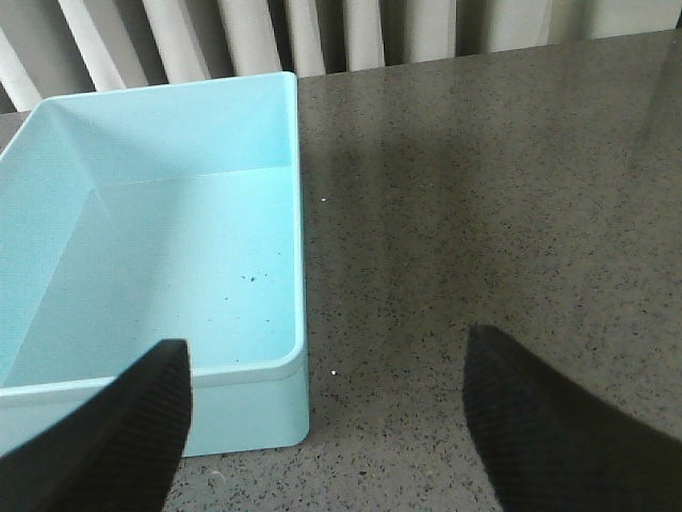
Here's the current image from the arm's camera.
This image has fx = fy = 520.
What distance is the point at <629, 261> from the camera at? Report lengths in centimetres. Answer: about 41.5 centimeters
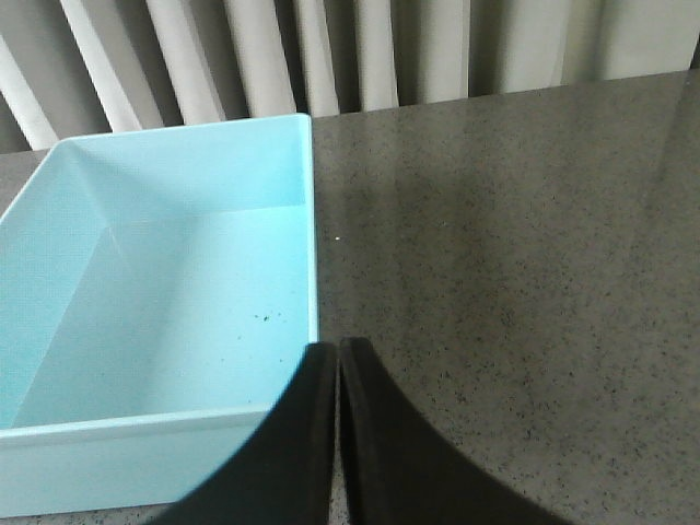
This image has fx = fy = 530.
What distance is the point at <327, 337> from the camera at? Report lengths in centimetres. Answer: about 42.3 centimeters
